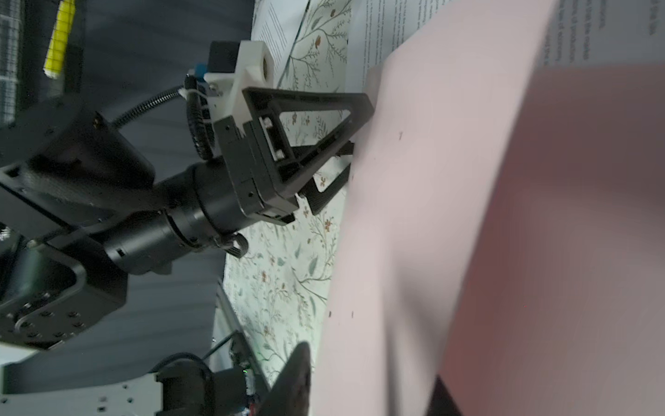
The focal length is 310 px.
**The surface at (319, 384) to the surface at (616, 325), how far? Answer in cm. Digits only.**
14.9

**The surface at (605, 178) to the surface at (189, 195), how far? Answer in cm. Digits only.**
24.8

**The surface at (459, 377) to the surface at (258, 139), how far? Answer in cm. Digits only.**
19.4

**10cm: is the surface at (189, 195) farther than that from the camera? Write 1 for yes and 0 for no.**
1

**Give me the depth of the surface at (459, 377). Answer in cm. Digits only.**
21.0

